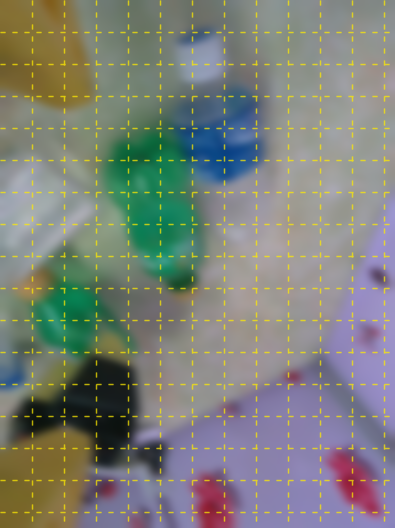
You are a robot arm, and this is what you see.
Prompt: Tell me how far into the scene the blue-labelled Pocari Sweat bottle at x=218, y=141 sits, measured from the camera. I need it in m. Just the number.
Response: 0.215

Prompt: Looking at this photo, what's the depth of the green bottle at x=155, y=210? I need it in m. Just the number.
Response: 0.235

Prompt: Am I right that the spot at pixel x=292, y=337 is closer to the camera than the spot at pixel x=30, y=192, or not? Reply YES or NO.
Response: NO

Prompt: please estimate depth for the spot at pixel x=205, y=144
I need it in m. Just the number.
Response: 0.218

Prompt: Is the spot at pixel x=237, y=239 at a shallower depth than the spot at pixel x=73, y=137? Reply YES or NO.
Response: NO

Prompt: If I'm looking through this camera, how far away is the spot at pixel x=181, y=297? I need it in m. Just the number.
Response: 0.326

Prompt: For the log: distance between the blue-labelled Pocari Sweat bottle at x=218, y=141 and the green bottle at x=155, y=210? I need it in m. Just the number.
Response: 0.065

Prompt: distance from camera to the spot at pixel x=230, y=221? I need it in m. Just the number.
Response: 0.276

